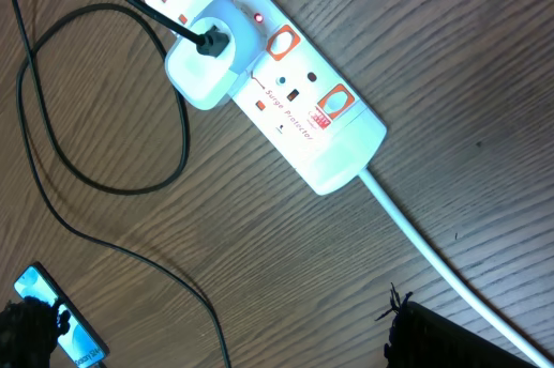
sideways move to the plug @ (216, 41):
0.7 centimetres left
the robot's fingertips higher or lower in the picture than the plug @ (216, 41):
lower
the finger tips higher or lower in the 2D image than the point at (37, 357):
higher
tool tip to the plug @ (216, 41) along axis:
15.0 centimetres
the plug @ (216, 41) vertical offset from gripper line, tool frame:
6.7 centimetres up
